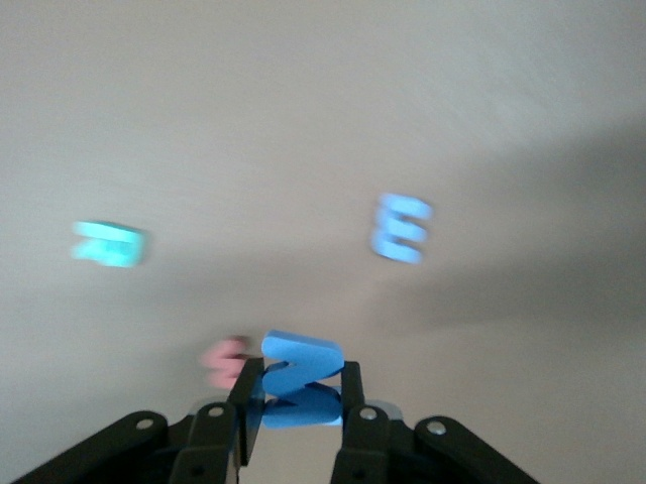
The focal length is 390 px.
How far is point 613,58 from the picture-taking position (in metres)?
0.209

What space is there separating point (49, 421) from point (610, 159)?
406mm

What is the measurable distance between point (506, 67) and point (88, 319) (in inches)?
12.01

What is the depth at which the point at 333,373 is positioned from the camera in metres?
0.149

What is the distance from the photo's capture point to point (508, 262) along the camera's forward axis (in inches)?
9.14

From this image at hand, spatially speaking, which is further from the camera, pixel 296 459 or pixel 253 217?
pixel 296 459

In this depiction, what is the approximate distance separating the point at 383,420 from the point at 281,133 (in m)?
0.172

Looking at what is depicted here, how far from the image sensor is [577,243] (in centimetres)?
22.7

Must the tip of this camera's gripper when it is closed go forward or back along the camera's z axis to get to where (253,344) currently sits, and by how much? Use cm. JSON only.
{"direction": "forward", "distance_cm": 9.2}

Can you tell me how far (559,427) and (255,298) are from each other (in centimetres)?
20.9

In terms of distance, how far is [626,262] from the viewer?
0.226 m

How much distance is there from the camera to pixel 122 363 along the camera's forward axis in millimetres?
268

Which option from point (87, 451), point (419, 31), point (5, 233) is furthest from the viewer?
point (5, 233)

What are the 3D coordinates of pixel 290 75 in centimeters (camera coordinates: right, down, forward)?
(-2.1, -9.9, 22.6)

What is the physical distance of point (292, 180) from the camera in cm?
23.6

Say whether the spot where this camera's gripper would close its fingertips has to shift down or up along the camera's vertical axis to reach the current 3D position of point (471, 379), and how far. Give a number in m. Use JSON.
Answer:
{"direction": "down", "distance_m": 0.022}

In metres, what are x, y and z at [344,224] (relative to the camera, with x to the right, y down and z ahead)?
(0.011, -0.013, 0.237)

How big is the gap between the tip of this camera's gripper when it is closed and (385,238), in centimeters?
10.3

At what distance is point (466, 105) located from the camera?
0.721 ft

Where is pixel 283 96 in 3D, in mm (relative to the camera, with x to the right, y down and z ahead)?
(-25, -88, 228)

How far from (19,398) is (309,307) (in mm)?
225

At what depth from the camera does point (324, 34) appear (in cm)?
22.0

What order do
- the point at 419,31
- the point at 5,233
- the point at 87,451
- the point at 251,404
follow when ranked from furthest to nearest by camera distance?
the point at 5,233, the point at 419,31, the point at 251,404, the point at 87,451

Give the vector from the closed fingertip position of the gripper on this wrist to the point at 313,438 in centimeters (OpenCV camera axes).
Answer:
(0.2, 6.8, 9.9)

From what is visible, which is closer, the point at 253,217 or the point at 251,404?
the point at 251,404

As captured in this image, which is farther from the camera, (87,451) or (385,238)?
(385,238)

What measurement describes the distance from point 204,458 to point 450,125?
0.204 meters
